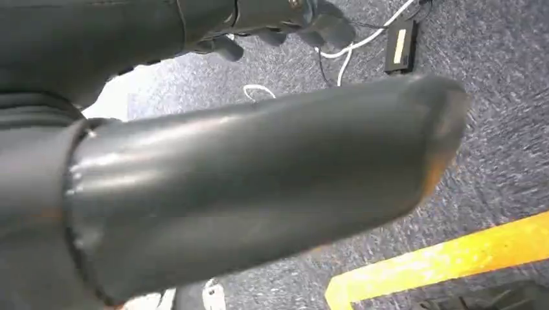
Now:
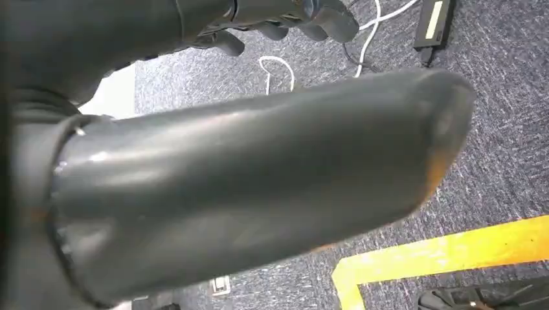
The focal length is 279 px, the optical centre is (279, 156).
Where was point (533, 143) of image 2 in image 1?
[497, 153]
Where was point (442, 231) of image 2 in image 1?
[425, 243]
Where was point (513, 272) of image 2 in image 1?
[492, 279]
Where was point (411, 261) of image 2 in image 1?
[399, 275]
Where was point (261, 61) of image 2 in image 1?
[245, 89]
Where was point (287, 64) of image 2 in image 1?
[271, 92]
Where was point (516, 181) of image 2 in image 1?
[486, 190]
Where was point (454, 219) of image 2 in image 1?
[434, 231]
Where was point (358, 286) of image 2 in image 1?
[352, 304]
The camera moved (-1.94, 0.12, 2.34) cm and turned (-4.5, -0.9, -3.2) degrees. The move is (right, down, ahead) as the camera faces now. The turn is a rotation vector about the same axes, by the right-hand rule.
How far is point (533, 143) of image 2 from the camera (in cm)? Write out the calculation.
In image 1: (497, 153)
Lens distortion: small
Corrected for the turn = (497, 153) rotated by (4.5, 0.9, 3.2) degrees = (505, 143)
Parallax in x = 505 - 533 = -28 px
Pixels from centre = 505 - 279 = 226 px
Depth = (focal length * move right - pixels from centre * move ahead) / parallax = (279 * (-1.94) - 226 * 2.34) / (-28) = (-541.26 - 528.84) / (-28) = -1070.1 / (-28) = 38.2 cm
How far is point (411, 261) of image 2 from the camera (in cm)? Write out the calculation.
In image 1: (399, 275)
Lens distortion: small
Corrected for the turn = (399, 275) rotated by (4.5, 0.9, 3.2) degrees = (394, 257)
Parallax in x = 394 - 411 = -17 px
Pixels from centre = 394 - 279 = 115 px
Depth = (focal length * move right - pixels from centre * move ahead) / parallax = (279 * (-1.94) - 115 * 2.34) / (-17) = (-541.26 - 269.1) / (-17) = -810.36 / (-17) = 47.7 cm
